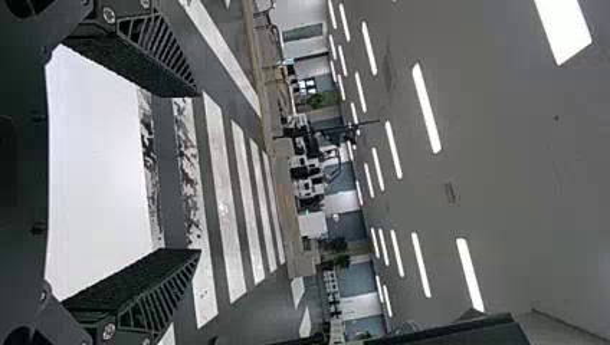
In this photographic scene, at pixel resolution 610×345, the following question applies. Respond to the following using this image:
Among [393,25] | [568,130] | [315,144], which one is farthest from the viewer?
[315,144]

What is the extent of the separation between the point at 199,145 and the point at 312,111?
12.170 meters

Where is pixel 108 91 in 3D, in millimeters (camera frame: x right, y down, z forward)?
(-403, -160, 621)

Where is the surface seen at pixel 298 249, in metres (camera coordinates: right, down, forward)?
(-0.267, 1.838, 7.335)

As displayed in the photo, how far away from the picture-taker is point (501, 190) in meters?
2.858

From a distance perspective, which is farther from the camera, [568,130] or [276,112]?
[276,112]

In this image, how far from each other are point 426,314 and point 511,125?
5.177m

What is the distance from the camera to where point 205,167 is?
10.010 feet

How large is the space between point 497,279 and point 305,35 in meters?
12.969

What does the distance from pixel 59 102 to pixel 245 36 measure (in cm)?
689.7

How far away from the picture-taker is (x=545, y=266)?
2423 mm

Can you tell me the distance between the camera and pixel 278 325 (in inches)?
184.83

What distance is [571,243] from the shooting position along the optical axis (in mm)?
2119

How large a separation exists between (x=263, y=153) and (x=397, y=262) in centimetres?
486.7

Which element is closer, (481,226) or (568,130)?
(568,130)

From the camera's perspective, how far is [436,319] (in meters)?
5.782

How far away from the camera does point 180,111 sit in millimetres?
2748

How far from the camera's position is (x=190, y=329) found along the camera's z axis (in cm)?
218.7

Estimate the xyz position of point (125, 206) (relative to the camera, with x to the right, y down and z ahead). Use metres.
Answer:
(-0.357, 0.068, 0.603)

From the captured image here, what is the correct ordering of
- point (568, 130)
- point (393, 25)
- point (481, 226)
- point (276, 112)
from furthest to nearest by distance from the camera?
point (276, 112)
point (393, 25)
point (481, 226)
point (568, 130)

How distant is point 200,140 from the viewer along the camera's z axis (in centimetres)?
307.1

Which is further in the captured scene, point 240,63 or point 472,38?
point 240,63

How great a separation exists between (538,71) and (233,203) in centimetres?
313.2
